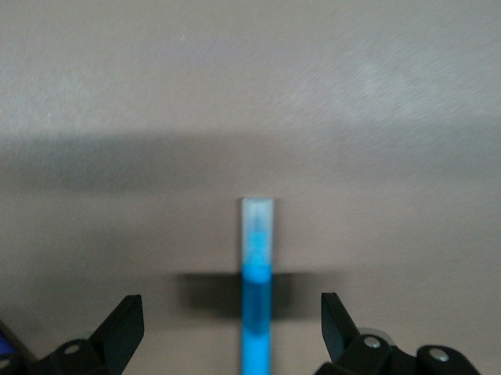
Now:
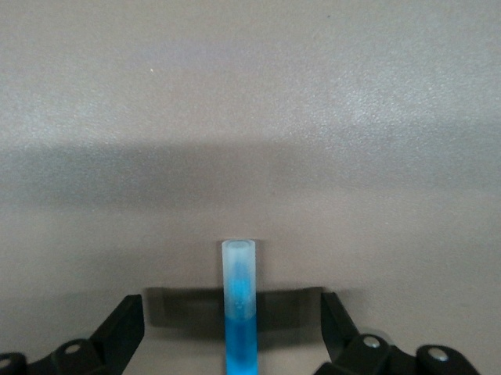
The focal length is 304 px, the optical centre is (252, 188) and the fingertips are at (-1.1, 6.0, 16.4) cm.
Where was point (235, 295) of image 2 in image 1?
[253, 249]
